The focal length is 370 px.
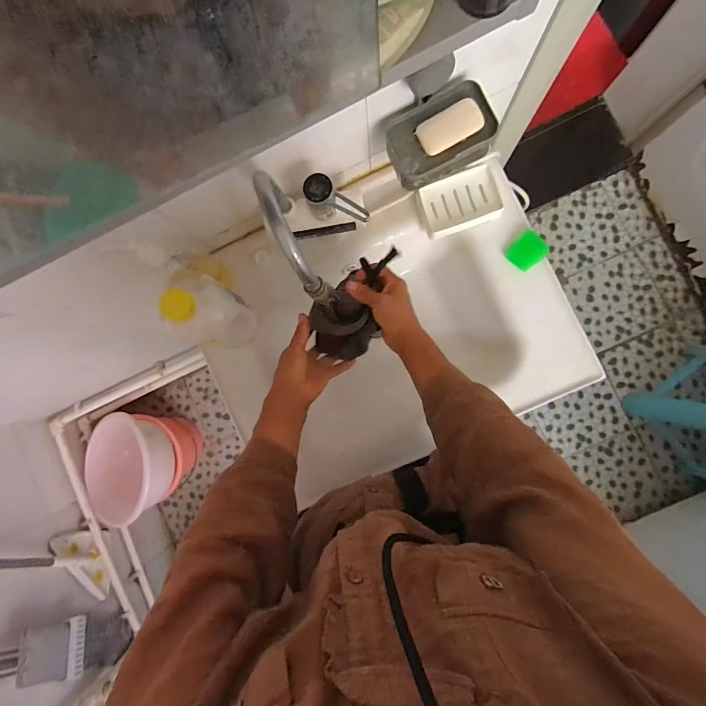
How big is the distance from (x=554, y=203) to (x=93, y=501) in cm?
193.8

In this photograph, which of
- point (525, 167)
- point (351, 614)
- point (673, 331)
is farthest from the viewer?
point (525, 167)

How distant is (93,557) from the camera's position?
3.635 feet

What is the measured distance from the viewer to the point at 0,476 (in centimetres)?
100.3

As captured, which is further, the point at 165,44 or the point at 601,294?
the point at 601,294

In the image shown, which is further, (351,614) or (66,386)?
(66,386)

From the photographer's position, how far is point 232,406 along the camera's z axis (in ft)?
2.128

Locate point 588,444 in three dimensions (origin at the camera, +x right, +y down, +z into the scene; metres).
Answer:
(0.853, 0.331, 1.333)

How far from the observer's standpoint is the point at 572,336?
0.590 m

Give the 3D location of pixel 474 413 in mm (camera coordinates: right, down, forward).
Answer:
(140, 69, 423)

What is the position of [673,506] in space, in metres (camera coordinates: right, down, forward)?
(1.146, 0.549, 1.314)

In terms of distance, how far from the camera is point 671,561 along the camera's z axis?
4.219 feet

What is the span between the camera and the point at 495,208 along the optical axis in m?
0.603

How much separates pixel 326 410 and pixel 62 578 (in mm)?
980

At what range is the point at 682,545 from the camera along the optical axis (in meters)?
1.268

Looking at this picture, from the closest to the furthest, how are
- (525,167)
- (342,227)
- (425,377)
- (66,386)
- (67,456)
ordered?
1. (425,377)
2. (342,227)
3. (66,386)
4. (67,456)
5. (525,167)

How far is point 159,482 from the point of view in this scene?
1158 millimetres

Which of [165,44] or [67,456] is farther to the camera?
[67,456]

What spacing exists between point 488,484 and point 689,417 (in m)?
1.289

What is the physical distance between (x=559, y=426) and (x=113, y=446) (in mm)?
1578

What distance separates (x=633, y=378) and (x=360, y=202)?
132.3 centimetres

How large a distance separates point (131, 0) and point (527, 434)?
44.0cm

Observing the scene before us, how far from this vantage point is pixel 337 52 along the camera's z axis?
8.31 inches
